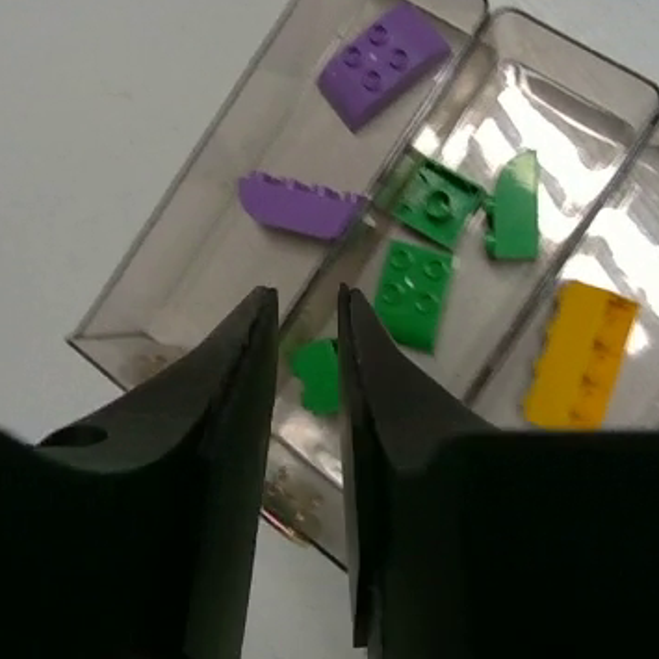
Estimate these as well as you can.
**Question:** I need to know whether the purple brick located at column 401, row 47 is too wide for fingers that open to 5 centimeters. Is it?
**Answer:** no

**Question:** camera frame: the location of the purple brick located at column 401, row 47 relative to the green brick located at column 414, row 283, as left/right, up/down, forward/back distances?
**Answer:** left: 0.5 centimeters, up: 11.1 centimeters, forward: 1.2 centimeters

